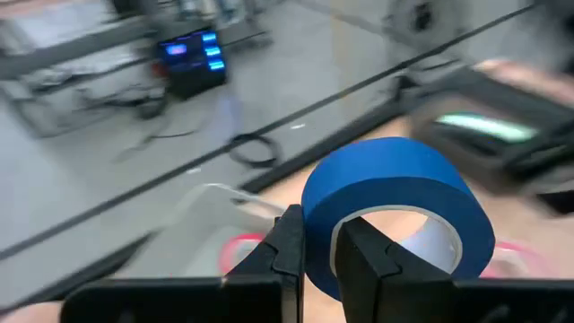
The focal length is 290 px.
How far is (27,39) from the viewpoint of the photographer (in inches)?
80.73

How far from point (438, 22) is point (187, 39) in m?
1.845

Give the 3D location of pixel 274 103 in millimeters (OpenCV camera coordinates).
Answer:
(-108, -459, 2192)

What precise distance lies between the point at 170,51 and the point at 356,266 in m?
2.371

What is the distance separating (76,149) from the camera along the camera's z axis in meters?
2.020

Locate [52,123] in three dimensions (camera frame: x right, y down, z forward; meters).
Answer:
(-1.839, -0.320, 2.231)

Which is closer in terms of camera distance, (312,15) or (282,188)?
(282,188)

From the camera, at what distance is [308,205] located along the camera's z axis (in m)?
0.096

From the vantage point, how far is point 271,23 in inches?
133.44

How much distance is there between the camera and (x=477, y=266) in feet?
0.336

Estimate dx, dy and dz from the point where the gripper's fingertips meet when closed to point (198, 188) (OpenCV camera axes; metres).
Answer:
(-0.125, 0.012, 0.259)

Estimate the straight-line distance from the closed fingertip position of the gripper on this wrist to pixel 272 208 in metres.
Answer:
0.228

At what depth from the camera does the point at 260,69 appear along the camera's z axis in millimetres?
2618

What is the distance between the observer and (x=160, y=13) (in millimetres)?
2200

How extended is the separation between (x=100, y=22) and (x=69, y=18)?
221 mm

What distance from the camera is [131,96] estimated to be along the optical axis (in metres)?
2.264

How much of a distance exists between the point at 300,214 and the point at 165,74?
2408mm

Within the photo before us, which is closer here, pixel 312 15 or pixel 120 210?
pixel 120 210

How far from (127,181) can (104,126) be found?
29.83 inches

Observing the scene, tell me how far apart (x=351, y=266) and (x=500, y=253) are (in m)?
0.361

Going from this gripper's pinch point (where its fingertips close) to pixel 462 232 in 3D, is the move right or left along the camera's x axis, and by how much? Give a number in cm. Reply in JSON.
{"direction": "right", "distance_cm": 4.6}

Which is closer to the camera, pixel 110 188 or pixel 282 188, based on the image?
pixel 282 188

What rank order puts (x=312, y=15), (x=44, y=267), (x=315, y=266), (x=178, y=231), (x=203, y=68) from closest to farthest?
(x=315, y=266)
(x=178, y=231)
(x=44, y=267)
(x=203, y=68)
(x=312, y=15)

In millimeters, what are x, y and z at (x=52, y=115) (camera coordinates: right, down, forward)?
(-1895, -395, 2299)

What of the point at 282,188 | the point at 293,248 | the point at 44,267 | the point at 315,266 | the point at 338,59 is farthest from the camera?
the point at 338,59

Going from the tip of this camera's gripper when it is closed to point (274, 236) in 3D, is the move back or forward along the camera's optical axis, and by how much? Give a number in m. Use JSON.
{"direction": "back", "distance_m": 0.030}

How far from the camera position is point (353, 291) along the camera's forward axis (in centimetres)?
7.9
